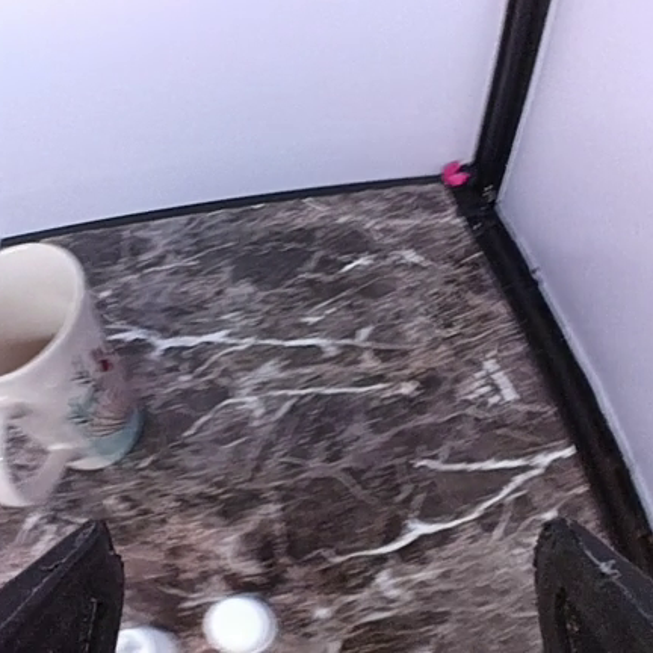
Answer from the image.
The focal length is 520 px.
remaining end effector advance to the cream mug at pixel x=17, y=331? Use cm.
17.4

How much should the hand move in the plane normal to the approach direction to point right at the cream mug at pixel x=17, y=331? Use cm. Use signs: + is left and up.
18.8, -5.3

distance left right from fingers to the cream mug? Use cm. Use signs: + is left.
18.8

